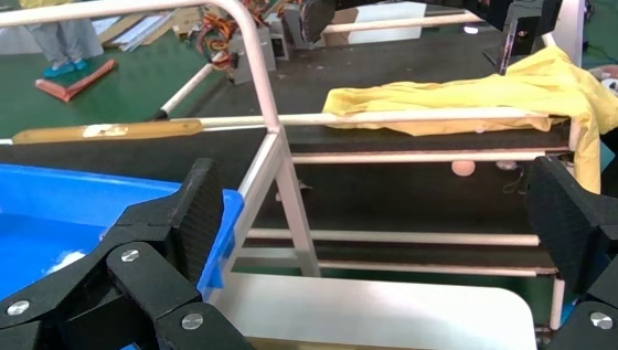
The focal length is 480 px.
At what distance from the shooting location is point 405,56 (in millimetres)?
1527

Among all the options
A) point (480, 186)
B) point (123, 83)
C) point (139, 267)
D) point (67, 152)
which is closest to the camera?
point (139, 267)

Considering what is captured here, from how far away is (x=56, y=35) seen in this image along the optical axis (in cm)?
459.6

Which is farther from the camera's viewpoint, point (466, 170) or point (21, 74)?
point (21, 74)

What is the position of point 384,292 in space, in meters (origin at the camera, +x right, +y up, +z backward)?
(0.123, -0.187, -0.775)

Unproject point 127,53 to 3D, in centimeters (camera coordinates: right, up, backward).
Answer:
(-178.8, 120.9, -483.6)

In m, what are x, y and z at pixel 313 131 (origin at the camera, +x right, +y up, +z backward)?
(0.015, 0.110, -1.216)

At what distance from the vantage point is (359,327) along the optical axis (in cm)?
72.8

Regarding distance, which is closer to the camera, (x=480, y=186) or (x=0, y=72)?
(x=480, y=186)

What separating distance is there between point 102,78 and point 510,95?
4.08 m

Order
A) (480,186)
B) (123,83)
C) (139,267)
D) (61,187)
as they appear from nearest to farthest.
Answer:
(139,267)
(61,187)
(480,186)
(123,83)

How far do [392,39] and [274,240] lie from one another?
0.96 m

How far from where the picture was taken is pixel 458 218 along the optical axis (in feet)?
4.76

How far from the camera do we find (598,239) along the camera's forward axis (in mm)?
112

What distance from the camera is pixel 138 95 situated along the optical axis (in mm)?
4029

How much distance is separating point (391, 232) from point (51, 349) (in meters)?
1.41

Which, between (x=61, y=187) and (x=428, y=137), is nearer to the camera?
(x=61, y=187)

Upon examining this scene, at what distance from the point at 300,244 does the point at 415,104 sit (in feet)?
1.51

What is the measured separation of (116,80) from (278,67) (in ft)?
10.37

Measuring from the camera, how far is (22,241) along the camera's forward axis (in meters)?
0.62

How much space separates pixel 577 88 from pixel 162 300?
111.4cm

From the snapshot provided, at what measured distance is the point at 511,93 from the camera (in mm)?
1064

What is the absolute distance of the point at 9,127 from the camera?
12.303ft
